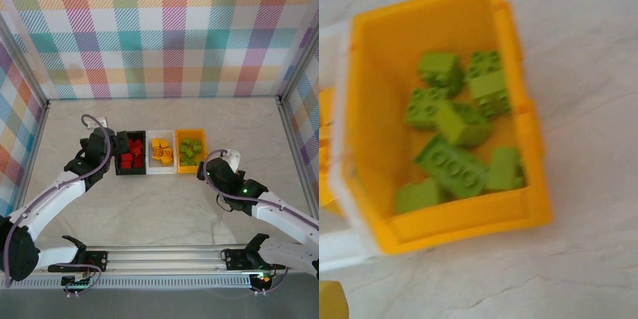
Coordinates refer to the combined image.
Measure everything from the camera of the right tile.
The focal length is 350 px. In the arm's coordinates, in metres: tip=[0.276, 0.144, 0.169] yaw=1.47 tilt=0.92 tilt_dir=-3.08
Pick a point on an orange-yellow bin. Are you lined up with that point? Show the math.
Orange-yellow bin: at (462, 219)
Where the gripper would land if lowered vertically: (569, 317)
Offset right in the image ≈ -0.062 m
Offset up in the image ≈ 0.059 m
Image right, in the arm's axes = (cos(yaw), sin(yaw)) = (cos(1.47), sin(1.47)) = (0.101, 0.995)
Image up, in the arm's axes = (-sin(yaw), cos(yaw)) = (-0.995, 0.101)
Move = offset right × image right + offset up × image up = -0.062 × (0.101, 0.995) + 0.059 × (-0.995, 0.101) = (-0.065, -0.056) m
Goal = tip + move = (0.276, 0.144) + (-0.065, -0.056) = (0.211, 0.088) m
Length of the move = √((-0.065)² + (-0.056)²) = 0.086 m
Lined up (within 0.02 m)? 0.086 ≥ 0.02, so no
